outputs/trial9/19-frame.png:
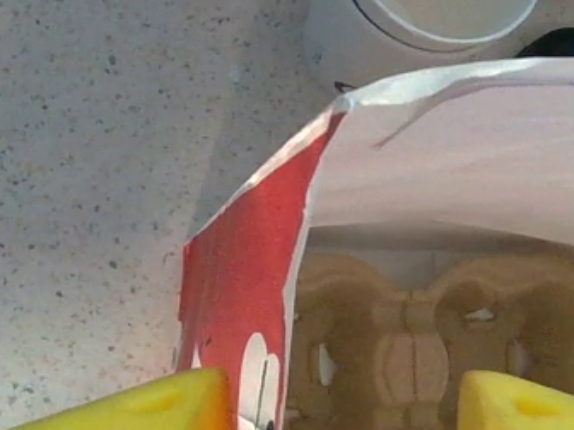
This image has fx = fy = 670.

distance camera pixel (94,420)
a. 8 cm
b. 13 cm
a. 8 cm

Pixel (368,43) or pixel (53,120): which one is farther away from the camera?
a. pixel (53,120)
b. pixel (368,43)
a. pixel (53,120)

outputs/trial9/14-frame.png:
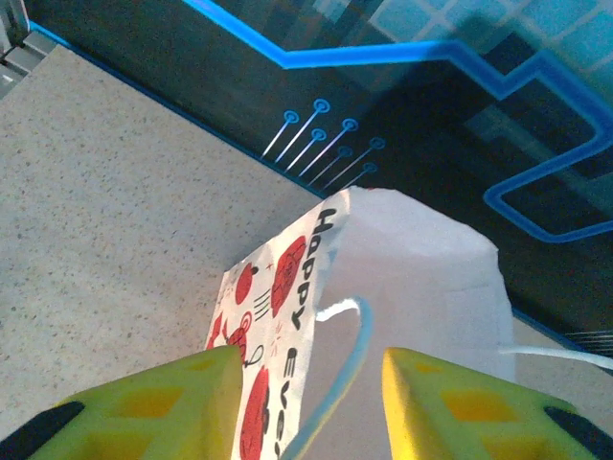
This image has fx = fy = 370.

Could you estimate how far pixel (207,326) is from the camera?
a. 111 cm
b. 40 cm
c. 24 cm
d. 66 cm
b. 40 cm

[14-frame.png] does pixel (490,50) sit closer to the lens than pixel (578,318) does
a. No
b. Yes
b. Yes

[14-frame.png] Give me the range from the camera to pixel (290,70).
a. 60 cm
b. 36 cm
b. 36 cm

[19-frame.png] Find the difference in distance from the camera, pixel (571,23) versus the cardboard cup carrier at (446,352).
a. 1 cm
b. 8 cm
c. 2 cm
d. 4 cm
b. 8 cm

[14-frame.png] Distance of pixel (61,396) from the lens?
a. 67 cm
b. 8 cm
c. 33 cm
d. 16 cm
c. 33 cm

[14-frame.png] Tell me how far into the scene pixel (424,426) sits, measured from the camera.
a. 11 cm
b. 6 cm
b. 6 cm

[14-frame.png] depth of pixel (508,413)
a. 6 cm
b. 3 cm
a. 6 cm

